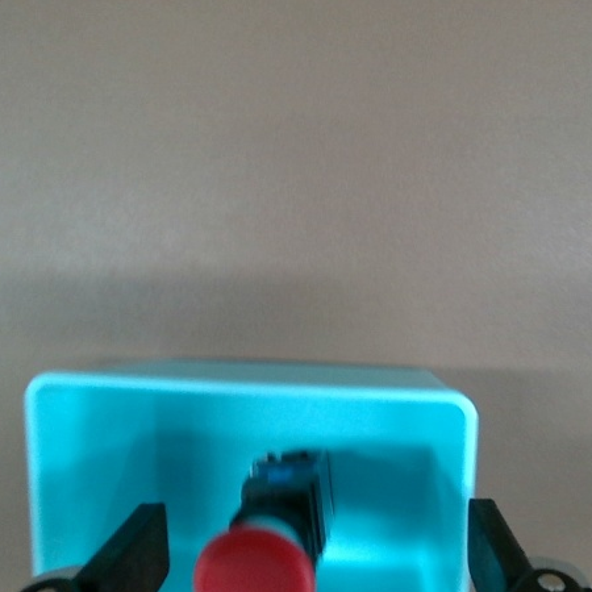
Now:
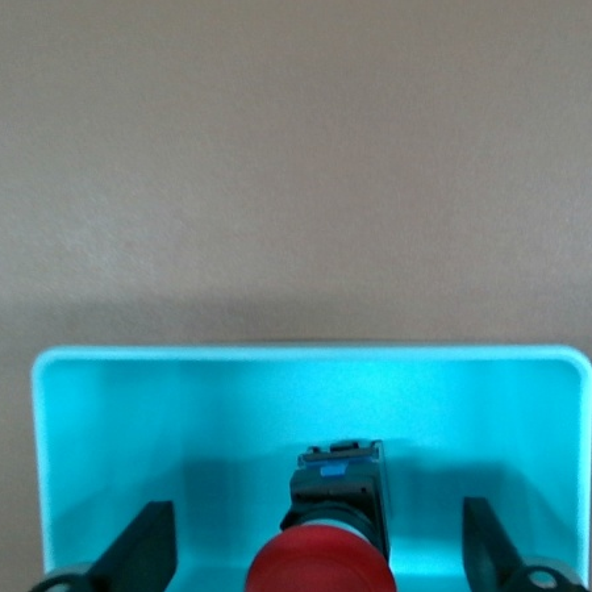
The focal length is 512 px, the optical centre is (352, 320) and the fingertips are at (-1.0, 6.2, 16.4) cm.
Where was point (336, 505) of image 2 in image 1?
[275, 509]
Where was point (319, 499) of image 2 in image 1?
[263, 502]
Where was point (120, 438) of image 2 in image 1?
[101, 443]
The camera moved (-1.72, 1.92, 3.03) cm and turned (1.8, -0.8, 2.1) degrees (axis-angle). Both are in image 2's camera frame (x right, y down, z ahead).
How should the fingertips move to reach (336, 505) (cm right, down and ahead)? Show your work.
In image 1: (275, 509)
Lens distortion: small
Without the rotation = (275, 509) rotated by (-1.8, 0.8, -2.1) degrees = (289, 530)
Disparity in x = 289 - 336 = -47 px
Pixels from centre = 289 - 352 = -63 px
Depth = (focal length * move right - pixels from centre * move ahead) / disparity = (512 * (-1.72) - (-63) * 3.03) / (-47) = (-880.64 - (-190.89)) / (-47) = -689.75 / (-47) = 14.7 cm
Right of the camera = (x - centre x) * depth / focal length = (336 - 352) * 14.7 / 512 = -0.5 cm
Down from the camera = (y - centre y) * depth / focal length = (505 - 320) * 14.7 / 512 = 5.3 cm
Offset = (right, down, depth) - fingertips = (-0.5, 5.3, 14.7) - (-1.0, 6.2, 16.4) = (0.5, -0.9, -1.7) cm
Is that point where the fingertips would close? yes
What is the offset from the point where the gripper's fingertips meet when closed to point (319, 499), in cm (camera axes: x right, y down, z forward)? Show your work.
In image 1: (263, 502)
Lens distortion: small
Without the rotation = (263, 502) rotated by (-1.8, 0.8, -2.1) degrees = (276, 523)
Disparity in x = 276 - 319 = -43 px
Pixels from centre = 276 - 352 = -76 px
Depth = (focal length * move right - pixels from centre * move ahead) / disparity = (512 * (-1.72) - (-76) * 3.03) / (-43) = (-880.64 - (-230.28)) / (-43) = -650.36 / (-43) = 15.1 cm
Right of the camera = (x - centre x) * depth / focal length = (319 - 352) * 15.1 / 512 = -1.0 cm
Down from the camera = (y - centre y) * depth / focal length = (499 - 320) * 15.1 / 512 = 5.3 cm
Offset = (right, down, depth) - fingertips = (-1.0, 5.3, 15.1) - (-1.0, 6.2, 16.4) = (0.0, -0.9, -1.3) cm
Is that point where the fingertips would close? maybe
